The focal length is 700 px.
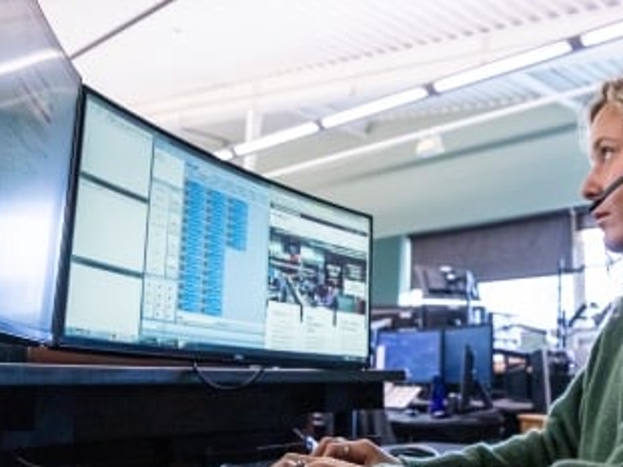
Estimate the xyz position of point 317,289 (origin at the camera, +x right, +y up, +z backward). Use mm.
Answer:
(22, -117, -1468)

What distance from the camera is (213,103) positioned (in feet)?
21.3

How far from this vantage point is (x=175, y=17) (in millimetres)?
5109

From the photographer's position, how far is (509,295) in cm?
687

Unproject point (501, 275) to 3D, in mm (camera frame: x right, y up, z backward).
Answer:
(1947, -425, -6884)

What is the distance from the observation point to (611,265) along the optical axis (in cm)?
120

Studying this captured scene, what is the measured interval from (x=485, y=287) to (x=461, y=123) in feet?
5.70

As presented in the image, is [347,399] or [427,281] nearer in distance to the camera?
[347,399]

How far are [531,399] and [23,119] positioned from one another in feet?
11.0

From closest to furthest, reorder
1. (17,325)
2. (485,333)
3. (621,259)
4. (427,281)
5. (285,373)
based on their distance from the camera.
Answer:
(17,325)
(621,259)
(285,373)
(485,333)
(427,281)

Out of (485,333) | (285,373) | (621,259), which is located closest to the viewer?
(621,259)

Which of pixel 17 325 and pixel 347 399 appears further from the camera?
pixel 347 399

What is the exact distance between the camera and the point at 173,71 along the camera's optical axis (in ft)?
19.9

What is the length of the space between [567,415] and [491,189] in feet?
20.1

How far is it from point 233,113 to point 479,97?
222 cm

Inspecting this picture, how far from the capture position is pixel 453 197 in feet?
24.3

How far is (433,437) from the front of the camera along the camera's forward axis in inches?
116

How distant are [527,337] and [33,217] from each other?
4038mm

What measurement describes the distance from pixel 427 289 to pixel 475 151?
3098mm

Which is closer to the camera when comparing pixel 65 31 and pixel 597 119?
pixel 597 119

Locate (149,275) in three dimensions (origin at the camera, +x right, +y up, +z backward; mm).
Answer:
(-235, -68, -1154)

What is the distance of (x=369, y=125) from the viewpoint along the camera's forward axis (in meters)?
8.04

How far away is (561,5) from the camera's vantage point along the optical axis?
4.32 meters
